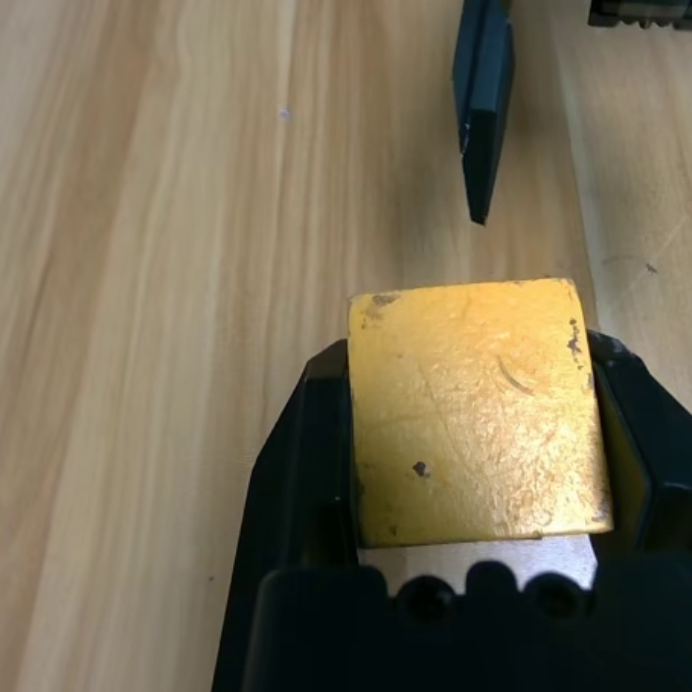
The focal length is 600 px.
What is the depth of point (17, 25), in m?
0.34
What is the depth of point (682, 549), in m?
0.08
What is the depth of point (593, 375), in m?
0.11
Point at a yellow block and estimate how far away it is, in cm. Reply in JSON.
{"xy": [479, 410], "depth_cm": 10.4}
